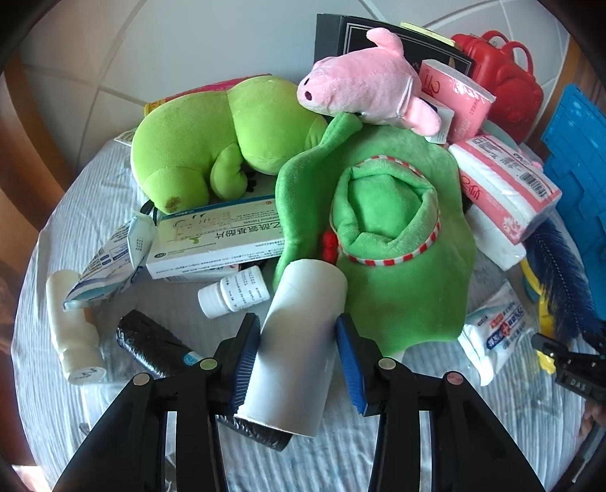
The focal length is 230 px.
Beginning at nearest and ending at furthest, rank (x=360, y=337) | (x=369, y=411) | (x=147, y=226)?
(x=369, y=411) < (x=360, y=337) < (x=147, y=226)

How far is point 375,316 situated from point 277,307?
61mm

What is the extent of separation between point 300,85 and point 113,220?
0.259 metres

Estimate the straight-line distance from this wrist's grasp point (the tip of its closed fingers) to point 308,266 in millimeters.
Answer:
31

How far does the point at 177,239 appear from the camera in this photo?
0.548 ft

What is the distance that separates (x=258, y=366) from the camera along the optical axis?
103mm

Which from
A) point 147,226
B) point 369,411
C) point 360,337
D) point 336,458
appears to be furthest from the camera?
point 147,226

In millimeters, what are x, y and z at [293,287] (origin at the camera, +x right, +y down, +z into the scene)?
(-3, 15, 127)

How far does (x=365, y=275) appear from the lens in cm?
15.1

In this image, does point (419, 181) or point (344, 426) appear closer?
point (344, 426)

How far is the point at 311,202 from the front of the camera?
0.160 m

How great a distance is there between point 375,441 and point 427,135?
0.256m

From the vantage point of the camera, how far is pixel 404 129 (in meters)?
0.178

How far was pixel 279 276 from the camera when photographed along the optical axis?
16.5cm

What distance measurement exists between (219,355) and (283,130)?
17.8 centimetres

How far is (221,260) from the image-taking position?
0.165m

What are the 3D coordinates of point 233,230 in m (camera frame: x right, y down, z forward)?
(-0.051, -0.022, 0.175)

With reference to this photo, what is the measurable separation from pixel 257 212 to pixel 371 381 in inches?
6.26

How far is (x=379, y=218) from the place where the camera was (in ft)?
0.523

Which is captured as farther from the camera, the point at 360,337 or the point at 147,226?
the point at 147,226

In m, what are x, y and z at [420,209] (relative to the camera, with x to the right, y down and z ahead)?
(0.087, -0.036, 0.149)

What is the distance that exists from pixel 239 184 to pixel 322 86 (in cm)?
12.0

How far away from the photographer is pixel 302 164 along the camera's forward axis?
0.150m

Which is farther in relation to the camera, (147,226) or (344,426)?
(147,226)

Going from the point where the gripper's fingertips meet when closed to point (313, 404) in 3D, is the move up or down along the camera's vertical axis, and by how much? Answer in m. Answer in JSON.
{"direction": "down", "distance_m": 0.033}

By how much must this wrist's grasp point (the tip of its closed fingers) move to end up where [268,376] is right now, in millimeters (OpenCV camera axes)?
(-14, 19, -33)

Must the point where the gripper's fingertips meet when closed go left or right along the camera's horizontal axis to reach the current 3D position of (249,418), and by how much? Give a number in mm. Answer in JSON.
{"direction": "left", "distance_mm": 23}
